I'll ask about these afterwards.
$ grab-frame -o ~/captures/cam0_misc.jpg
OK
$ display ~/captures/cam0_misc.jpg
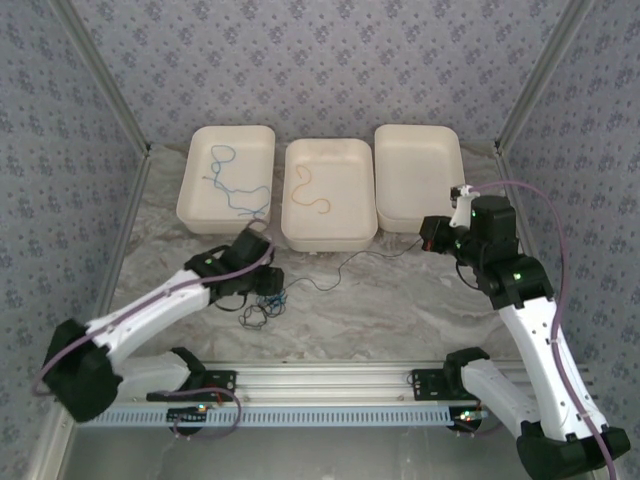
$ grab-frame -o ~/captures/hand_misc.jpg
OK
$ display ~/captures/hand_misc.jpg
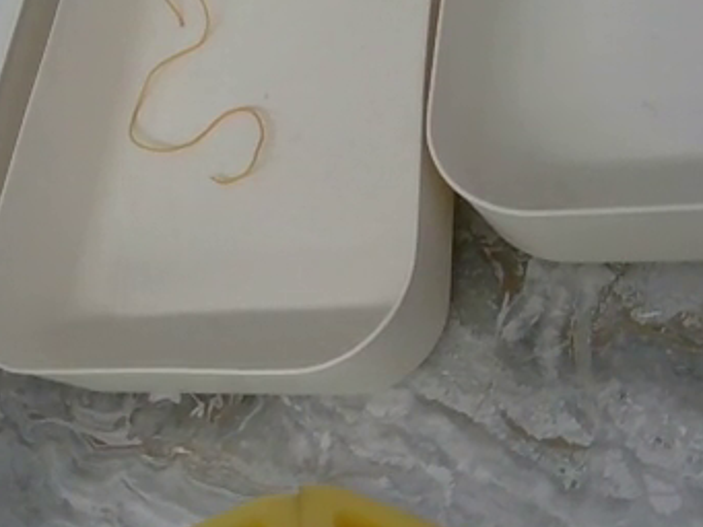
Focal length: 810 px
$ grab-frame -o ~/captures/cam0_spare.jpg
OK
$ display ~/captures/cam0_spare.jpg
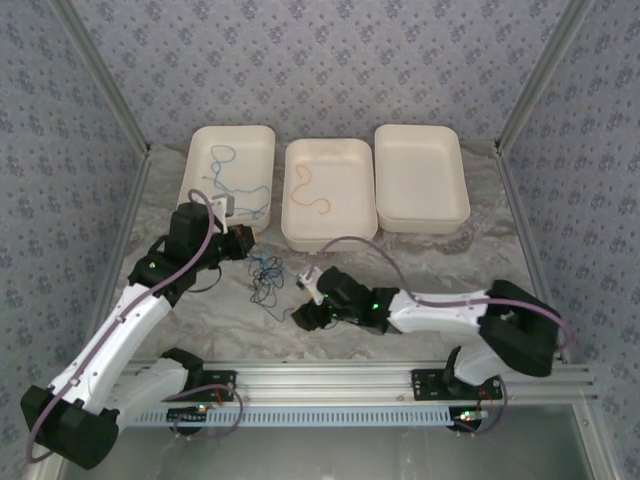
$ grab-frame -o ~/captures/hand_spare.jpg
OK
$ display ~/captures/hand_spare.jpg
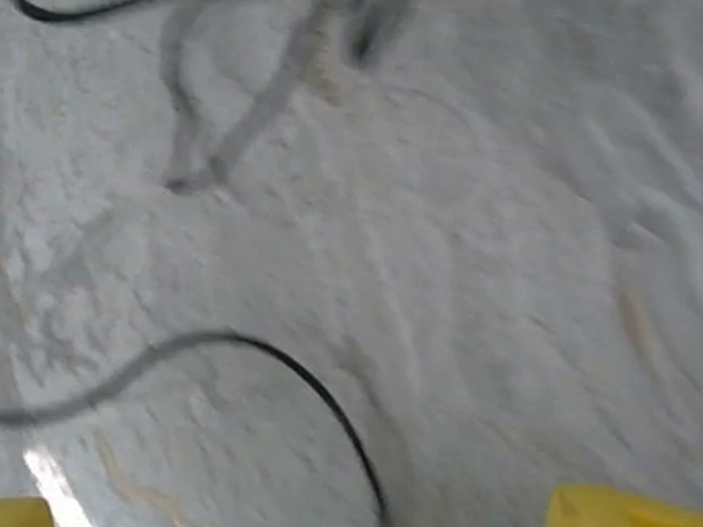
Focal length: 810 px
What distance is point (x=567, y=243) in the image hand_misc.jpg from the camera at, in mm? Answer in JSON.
{"answer_mm": 346}
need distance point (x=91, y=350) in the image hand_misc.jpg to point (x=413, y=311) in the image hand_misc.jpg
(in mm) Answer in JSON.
{"answer_mm": 218}
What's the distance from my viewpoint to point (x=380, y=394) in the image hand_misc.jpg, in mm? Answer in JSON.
{"answer_mm": 398}
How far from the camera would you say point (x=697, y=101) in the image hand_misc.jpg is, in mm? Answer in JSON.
{"answer_mm": 385}
